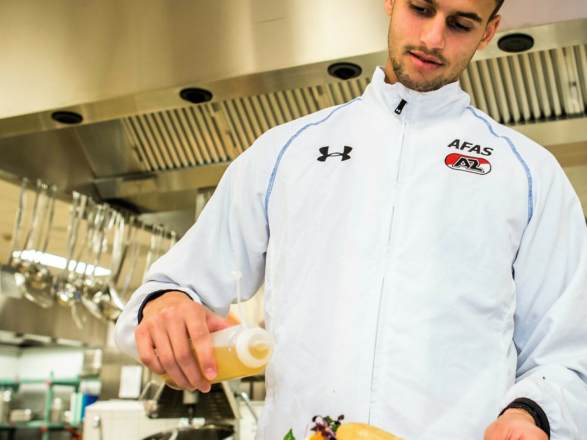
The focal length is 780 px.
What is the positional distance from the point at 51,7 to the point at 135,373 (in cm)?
271

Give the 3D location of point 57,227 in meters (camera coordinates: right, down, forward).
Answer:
(-1.78, 0.06, 6.15)

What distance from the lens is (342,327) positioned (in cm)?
114

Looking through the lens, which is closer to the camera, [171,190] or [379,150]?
[379,150]

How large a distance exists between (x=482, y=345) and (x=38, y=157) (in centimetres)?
228

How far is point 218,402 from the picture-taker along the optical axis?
3462mm

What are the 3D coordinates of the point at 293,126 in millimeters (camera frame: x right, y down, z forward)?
(1, -164, 1369)

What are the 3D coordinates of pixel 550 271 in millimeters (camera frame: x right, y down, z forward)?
(390, 79, 1154)

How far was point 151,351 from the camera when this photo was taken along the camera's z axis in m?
0.93

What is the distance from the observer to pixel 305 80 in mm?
2302

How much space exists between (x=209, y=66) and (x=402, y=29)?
3.86 ft

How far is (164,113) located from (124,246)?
71 cm

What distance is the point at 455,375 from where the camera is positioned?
109 cm

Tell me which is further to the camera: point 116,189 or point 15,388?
point 15,388

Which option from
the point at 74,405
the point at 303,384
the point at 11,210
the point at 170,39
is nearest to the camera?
the point at 303,384

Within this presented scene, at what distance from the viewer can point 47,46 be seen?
2.64 metres

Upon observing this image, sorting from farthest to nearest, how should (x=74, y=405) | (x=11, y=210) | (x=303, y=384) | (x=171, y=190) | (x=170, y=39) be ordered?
(x=74, y=405) > (x=11, y=210) > (x=171, y=190) > (x=170, y=39) > (x=303, y=384)

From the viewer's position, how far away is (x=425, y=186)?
1.20 metres

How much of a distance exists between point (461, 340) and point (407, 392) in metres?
0.11

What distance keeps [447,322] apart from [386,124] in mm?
373

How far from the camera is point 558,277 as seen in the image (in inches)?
45.2

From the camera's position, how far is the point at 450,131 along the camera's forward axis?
1275 mm
